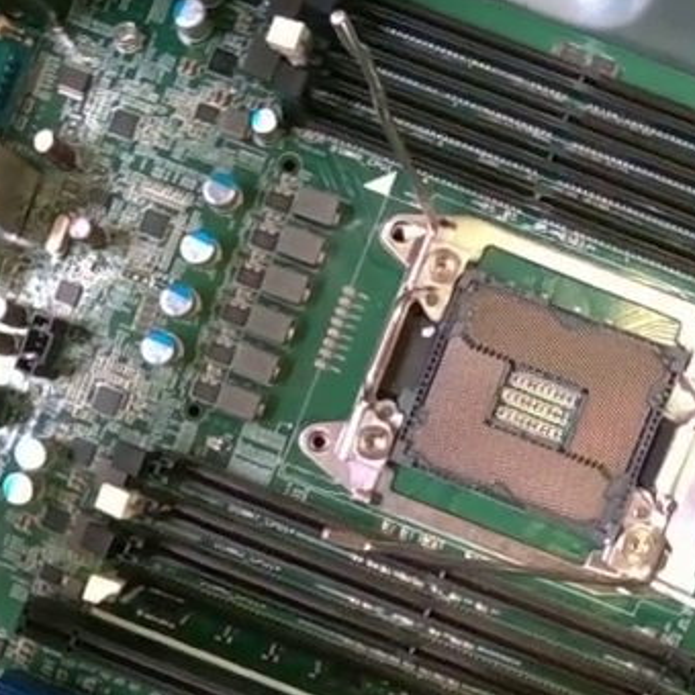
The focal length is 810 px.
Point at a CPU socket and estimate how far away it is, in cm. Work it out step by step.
Location: (597, 428)
Opposite edges: (482, 552), (598, 266)
Size in the image = √((598 − 482)² + (552 − 266)²) = 309 px
True size ≈ 7.7 cm
Depth = focal length × true size ÷ size in the image = 810 × 7.7 ÷ 309 = 20.2 cm
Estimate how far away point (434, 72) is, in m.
0.197
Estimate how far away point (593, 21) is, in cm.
19.6
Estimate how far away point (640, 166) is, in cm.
19.8
